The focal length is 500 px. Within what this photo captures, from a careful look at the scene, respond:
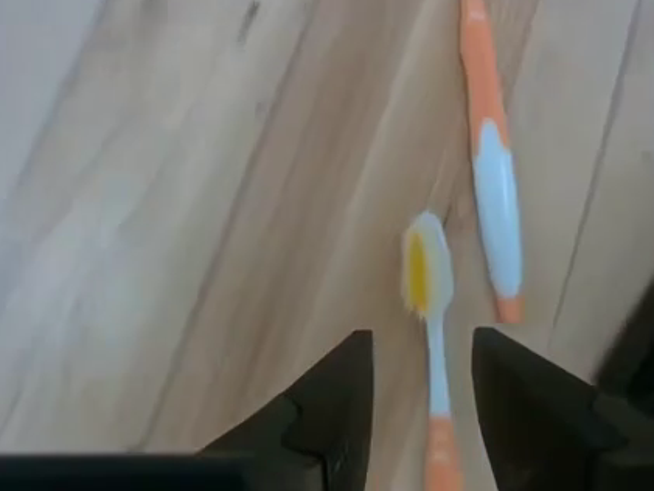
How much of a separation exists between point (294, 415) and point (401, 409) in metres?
0.102

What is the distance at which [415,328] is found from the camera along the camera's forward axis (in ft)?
0.538

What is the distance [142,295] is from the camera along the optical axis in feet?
0.475

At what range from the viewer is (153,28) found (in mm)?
153

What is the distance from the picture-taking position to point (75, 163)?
0.473 feet

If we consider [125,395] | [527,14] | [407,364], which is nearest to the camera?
[125,395]

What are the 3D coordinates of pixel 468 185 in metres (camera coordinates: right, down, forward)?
(0.050, -0.021, 0.173)

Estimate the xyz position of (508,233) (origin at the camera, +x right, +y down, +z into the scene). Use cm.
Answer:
(6.3, -0.4, 16.9)

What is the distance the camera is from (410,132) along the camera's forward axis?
17.0 cm

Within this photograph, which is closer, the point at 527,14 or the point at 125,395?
the point at 125,395

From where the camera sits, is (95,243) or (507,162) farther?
(507,162)

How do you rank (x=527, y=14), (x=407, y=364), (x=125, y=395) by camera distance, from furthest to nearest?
(x=527, y=14) → (x=407, y=364) → (x=125, y=395)

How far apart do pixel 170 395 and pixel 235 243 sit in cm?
4.6

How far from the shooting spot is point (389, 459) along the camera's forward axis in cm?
15.7

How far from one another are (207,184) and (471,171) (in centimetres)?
8.9

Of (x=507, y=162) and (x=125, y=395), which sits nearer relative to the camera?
(x=125, y=395)

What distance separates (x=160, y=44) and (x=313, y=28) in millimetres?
46

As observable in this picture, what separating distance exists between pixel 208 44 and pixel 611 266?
16.4cm

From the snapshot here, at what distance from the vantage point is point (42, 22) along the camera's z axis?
0.478ft

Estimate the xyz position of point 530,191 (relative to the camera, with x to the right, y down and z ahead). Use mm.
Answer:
(75, -20, 179)

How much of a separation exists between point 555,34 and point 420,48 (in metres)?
0.060

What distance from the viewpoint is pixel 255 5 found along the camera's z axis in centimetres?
16.1

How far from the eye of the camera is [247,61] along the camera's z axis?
15.8 centimetres
